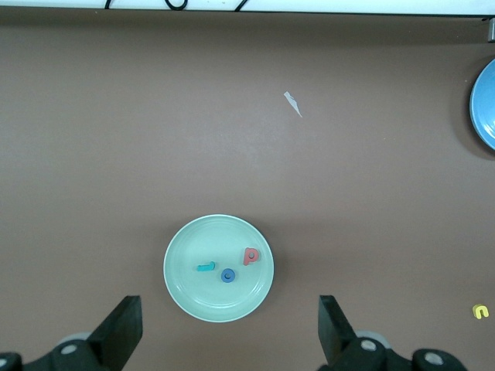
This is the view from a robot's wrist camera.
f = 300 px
1. Exercise: find the lateral displacement from the fingertips to the round pale mint-green plate at 217,239. I need it in centimetres. No need to be exact.
5 centimeters left
2. Robot, how far forward along the tool axis is the round pale mint-green plate at 217,239 from your fingertips? I need it in centimetres. No need to be exact.
39 centimeters
